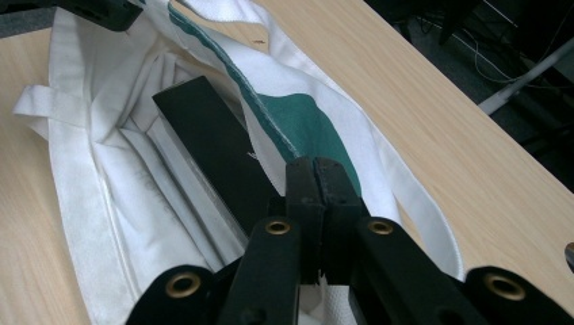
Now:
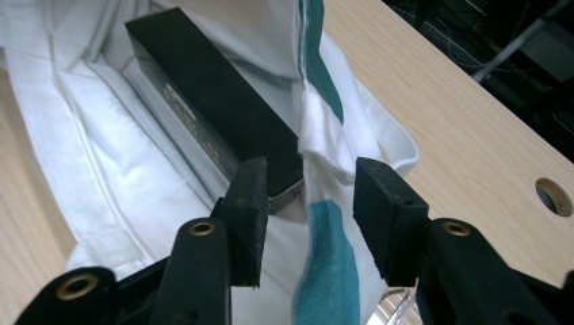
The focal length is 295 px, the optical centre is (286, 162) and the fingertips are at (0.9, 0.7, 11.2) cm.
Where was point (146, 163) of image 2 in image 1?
[168, 238]
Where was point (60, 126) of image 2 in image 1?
[89, 199]
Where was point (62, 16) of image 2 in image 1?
[101, 84]
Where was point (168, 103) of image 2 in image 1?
[191, 168]
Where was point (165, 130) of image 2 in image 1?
[188, 202]
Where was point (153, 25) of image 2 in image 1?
[179, 96]
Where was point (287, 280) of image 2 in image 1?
out of view
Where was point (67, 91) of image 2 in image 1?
[98, 162]
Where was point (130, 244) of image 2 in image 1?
out of view
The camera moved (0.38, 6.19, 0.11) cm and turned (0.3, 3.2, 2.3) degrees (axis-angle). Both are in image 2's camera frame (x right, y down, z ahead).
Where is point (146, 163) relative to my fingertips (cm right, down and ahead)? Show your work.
Same point in image 1: (168, 238)
Lens distortion: small
Corrected for the turn = (168, 238) rotated by (-0.3, -3.2, -2.3) degrees = (152, 247)
Shift in y = 247 - 163 = 84 px
Pixels from centre = 247 - 162 = 85 px
Depth = (focal length · move down - pixels from centre · move ahead) / shift = (295 · 6.19 - 85 · 0.11) / 84 = (1826.05 - 9.35) / 84 = 1816.7 / 84 = 21.6 cm
Right of the camera = (x - centre x) · depth / focal length = (146 - 286) · 21.6 / 295 = -10.3 cm
Down from the camera = (y - centre y) · depth / focal length = (163 - 162) · 21.6 / 295 = 0.1 cm
Offset = (right, down, depth) - fingertips = (-10.3, 0.1, 21.6) - (0.9, 0.7, 11.2) = (-11.2, -0.6, 10.4) cm
Would closing now pinch that exact spot? no
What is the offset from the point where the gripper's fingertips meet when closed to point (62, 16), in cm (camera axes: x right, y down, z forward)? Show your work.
Same point in image 1: (101, 84)
Lens distortion: small
Corrected for the turn = (101, 84) rotated by (-0.3, -3.2, -2.3) degrees = (74, 91)
Shift in y = 91 - 16 = 75 px
Pixels from centre = 91 - 162 = -71 px
Depth = (focal length · move down - pixels from centre · move ahead) / shift = (295 · 6.19 - (-71) · 0.11) / 75 = (1826.05 - (-7.81)) / 75 = 1833.86 / 75 = 24.5 cm
Right of the camera = (x - centre x) · depth / focal length = (62 - 286) · 24.5 / 295 = -18.6 cm
Down from the camera = (y - centre y) · depth / focal length = (16 - 162) · 24.5 / 295 = -12.1 cm
Offset = (right, down, depth) - fingertips = (-18.6, -12.1, 24.5) - (0.9, 0.7, 11.2) = (-19.5, -12.8, 13.3) cm
Would closing now pinch that exact spot? no
